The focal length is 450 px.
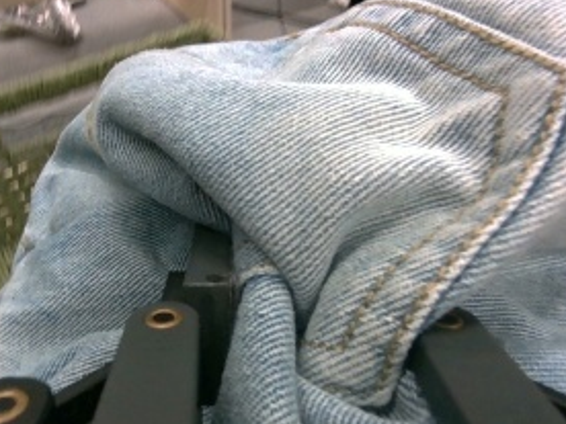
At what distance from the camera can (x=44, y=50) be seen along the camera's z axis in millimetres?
1770

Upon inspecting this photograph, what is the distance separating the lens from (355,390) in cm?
8.0

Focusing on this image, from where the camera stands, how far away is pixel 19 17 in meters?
1.78

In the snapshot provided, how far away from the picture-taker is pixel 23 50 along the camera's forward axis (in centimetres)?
175.7

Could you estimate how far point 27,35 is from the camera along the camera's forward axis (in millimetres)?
1829

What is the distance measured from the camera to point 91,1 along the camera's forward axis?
6.789 feet
